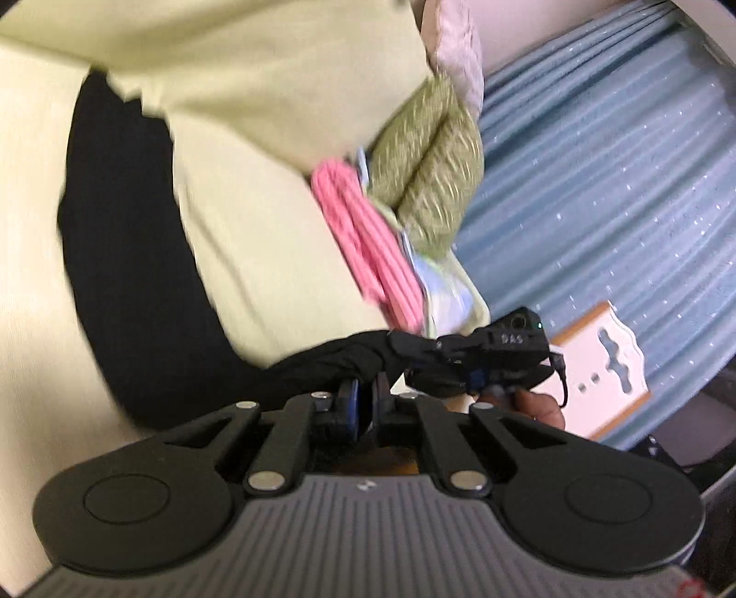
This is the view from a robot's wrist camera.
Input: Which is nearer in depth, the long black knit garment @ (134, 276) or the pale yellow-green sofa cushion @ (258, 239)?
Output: It's the long black knit garment.
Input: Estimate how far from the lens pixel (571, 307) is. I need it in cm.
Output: 115.8 centimeters, roughly.
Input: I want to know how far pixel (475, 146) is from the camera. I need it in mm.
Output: Its depth is about 722 millimeters.
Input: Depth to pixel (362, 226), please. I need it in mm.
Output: 688 millimeters or so.
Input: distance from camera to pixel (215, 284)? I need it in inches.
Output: Looks like 12.8 inches.
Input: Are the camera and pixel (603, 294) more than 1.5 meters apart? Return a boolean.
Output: False
